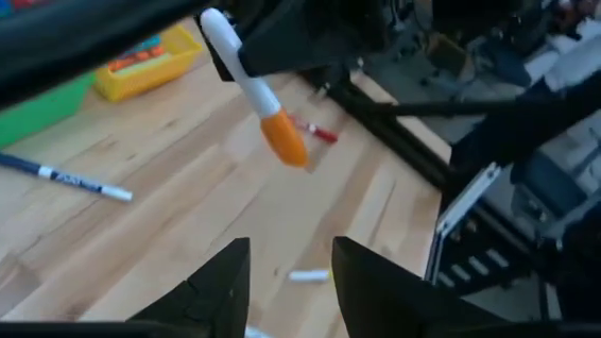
Along where the gripper points, the separation between its tips and the orange-capped white marker at column 284, row 138 is 6 cm.
